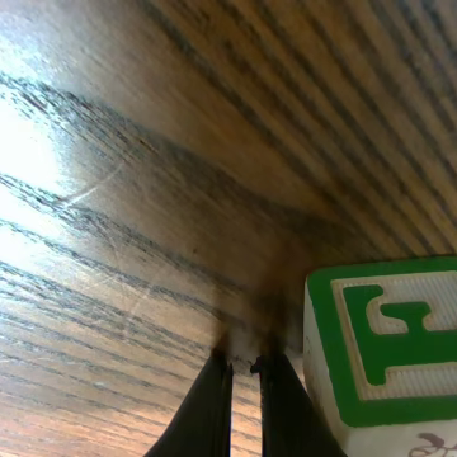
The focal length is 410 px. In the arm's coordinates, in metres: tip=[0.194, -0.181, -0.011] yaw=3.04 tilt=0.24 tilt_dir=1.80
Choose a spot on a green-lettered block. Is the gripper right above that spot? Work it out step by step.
Green-lettered block: pixel (422, 342)
Going straight down, the gripper lands at: (238, 368)
Gap right in the image: about 0.029 m
Gap up in the image: about 0.029 m
Image right, in the arm's axes = (cos(yaw), sin(yaw)) = (cos(3.04), sin(3.04)) = (-0.995, 0.101)
Image up, in the arm's axes = (-sin(yaw), cos(yaw)) = (-0.101, -0.995)
Move = gap right * image right + gap up * image up = 0.029 * (-0.995, 0.101) + 0.029 * (-0.101, -0.995) = (-0.032, -0.026) m
Target = tip + move = (0.194, -0.181) + (-0.032, -0.026) = (0.162, -0.207) m
Length of the move = sqrt((-0.032)^2 + (-0.026)^2) = 0.041 m
Lined up (within 0.02 m)? 0.041 >= 0.02, so no
